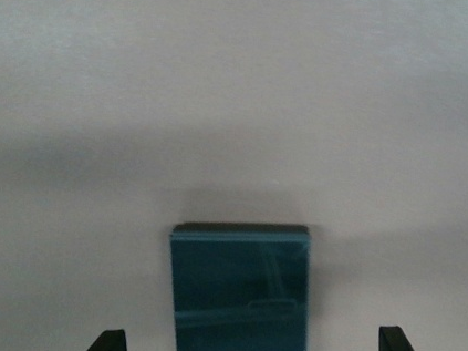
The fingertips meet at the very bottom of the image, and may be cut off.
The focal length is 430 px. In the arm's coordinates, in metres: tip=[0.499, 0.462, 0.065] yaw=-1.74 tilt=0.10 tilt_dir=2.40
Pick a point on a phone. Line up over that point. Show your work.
Phone: pixel (241, 299)
Where the gripper would land: (264, 279)
Gap right in the image ≈ -0.012 m
Gap up in the image ≈ -0.011 m
Image right, in the arm's axes = (cos(yaw), sin(yaw)) = (cos(-1.74), sin(-1.74)) = (-0.168, -0.986)
Image up, in the arm's axes = (-sin(yaw), cos(yaw)) = (0.986, -0.168)
Move = gap right × image right + gap up × image up = -0.012 × (-0.168, -0.986) + (-0.011) × (0.986, -0.168) = (-0.009, 0.014) m
New position = tip + move = (0.499, 0.462) + (-0.009, 0.014) = (0.490, 0.476) m
Distance to move = √((-0.009)² + 0.014²) = 0.017 m
Lined up before moving (within 0.02 m)? 0.017 < 0.02, so yes
